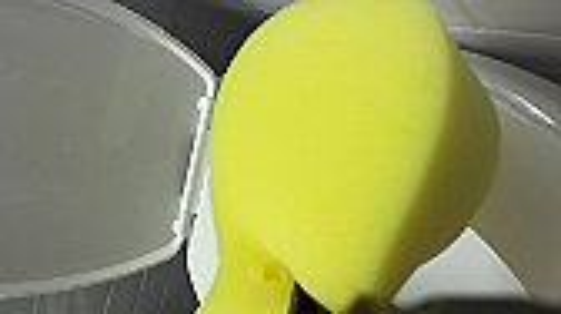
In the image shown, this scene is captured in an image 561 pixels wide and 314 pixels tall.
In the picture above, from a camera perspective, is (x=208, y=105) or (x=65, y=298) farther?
(x=65, y=298)

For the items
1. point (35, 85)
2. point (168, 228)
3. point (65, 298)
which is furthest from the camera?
point (65, 298)

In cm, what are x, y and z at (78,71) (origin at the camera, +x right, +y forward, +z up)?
(-22.5, 33.5, 10.2)

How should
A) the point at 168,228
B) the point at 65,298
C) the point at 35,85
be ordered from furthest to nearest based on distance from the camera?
1. the point at 65,298
2. the point at 168,228
3. the point at 35,85

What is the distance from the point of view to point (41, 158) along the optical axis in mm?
343

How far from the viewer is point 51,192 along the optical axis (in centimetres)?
35.6

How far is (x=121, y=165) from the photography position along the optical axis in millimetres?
396

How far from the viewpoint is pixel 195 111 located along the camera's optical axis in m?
0.425

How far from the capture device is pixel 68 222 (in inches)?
14.59

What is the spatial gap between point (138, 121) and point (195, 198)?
0.135 meters

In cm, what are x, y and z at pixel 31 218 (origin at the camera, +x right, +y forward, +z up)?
(-28.9, 34.7, -7.1)

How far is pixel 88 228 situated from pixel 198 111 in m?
0.215

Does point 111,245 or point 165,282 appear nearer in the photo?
point 111,245

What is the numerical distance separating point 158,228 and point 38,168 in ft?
0.552

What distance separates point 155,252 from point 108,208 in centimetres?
9.2

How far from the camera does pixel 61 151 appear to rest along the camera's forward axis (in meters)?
0.352

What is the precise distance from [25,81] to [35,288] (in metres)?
0.246

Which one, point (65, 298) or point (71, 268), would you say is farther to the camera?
point (65, 298)

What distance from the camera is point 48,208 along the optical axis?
356 millimetres

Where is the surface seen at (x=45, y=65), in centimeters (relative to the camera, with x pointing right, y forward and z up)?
(-25.1, 31.8, 10.4)

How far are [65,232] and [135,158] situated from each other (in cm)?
12.4

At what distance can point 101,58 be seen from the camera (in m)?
0.341

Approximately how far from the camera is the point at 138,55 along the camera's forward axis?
1.177 feet
